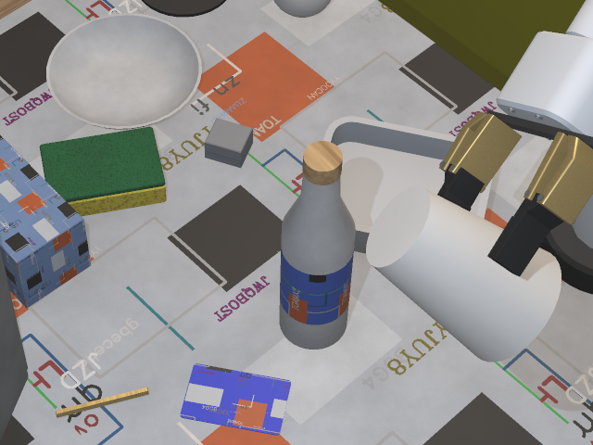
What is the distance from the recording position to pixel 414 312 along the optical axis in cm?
132.9

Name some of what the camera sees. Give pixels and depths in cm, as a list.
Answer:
- bottle [317, 254]: 119.0 cm
- cup [462, 273]: 94.2 cm

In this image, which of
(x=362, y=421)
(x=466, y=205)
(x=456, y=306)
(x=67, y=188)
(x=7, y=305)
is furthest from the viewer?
(x=67, y=188)

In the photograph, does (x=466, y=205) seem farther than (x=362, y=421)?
No

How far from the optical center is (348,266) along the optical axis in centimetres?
122.7

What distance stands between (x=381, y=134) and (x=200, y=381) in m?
0.307

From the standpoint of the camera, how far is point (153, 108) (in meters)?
1.458

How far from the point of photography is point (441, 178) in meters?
1.416

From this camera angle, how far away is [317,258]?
3.911ft

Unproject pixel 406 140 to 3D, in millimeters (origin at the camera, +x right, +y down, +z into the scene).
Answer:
(104, -78, 1419)

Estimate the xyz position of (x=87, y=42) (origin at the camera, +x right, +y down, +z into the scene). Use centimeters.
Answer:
(-20.8, -18.0, 149.1)

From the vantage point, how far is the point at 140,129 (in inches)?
55.35

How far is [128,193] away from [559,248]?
0.393 m

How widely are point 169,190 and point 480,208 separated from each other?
0.953ft

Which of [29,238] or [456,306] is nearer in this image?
[456,306]

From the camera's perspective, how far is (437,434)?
1.257 m

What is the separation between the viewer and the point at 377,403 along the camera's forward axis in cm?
127.3

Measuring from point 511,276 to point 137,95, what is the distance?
2.008 ft
